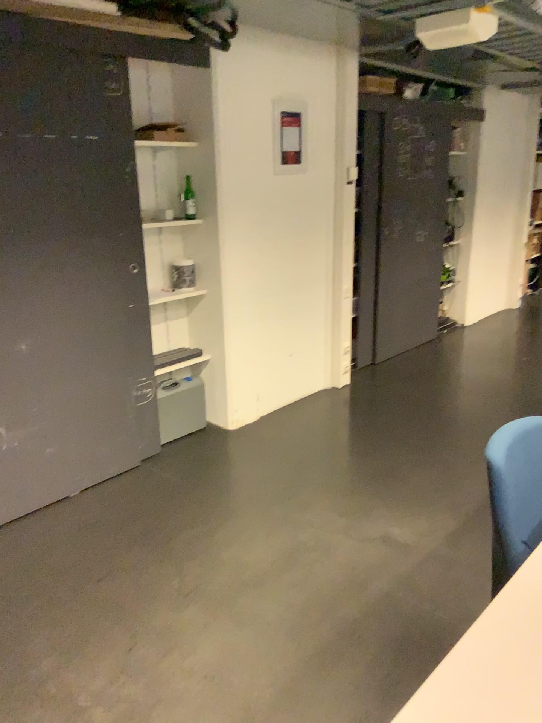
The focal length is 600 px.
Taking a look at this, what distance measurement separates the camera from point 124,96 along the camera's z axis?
2846 millimetres

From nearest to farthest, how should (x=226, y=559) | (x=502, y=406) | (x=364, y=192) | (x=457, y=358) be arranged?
(x=226, y=559)
(x=502, y=406)
(x=364, y=192)
(x=457, y=358)

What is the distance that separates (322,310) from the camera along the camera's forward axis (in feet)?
13.7

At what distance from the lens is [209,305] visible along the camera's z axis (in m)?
3.60

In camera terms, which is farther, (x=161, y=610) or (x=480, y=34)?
(x=480, y=34)

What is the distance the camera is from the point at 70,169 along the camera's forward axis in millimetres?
2645

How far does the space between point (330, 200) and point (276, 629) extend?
9.13 feet

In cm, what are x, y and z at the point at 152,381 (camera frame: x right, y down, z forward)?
(-64, 15, 327)

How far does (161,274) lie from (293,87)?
4.57 ft

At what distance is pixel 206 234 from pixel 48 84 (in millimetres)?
1203

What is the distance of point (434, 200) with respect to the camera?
4.97 m

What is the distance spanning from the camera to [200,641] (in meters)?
2.01

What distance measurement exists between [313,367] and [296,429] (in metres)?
0.69

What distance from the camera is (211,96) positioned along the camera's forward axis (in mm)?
3188

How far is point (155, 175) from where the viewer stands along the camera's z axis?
130 inches

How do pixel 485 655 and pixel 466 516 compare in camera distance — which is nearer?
pixel 485 655

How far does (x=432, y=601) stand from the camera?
2.17m

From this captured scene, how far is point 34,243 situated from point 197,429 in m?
1.56

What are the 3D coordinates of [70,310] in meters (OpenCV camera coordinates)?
(-0.92, -0.20, 2.77)

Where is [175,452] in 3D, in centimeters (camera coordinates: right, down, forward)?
(-54, 56, 340)

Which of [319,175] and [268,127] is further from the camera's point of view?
[319,175]

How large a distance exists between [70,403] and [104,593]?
955 millimetres

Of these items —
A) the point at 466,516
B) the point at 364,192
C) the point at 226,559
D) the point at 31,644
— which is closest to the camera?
the point at 31,644
